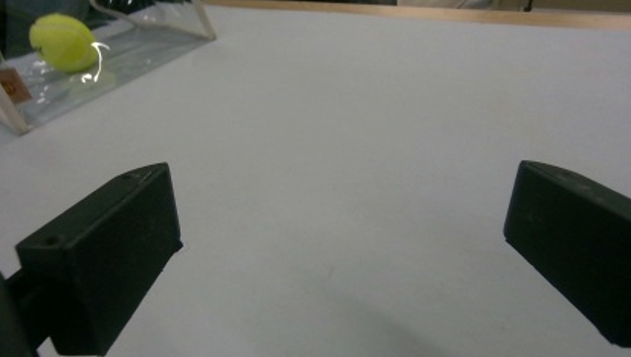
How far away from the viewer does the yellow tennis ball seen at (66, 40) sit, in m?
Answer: The camera is 0.400 metres from the yellow tennis ball seen at (66, 40).
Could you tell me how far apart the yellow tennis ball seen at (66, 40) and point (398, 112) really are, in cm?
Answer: About 40.8 centimetres.
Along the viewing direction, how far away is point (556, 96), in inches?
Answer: I'd estimate 9.4 inches.
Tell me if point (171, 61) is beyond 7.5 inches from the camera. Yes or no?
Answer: Yes.
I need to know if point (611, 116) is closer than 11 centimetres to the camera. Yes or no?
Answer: No.
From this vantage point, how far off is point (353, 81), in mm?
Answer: Point (353, 81) sits about 304 millimetres away.
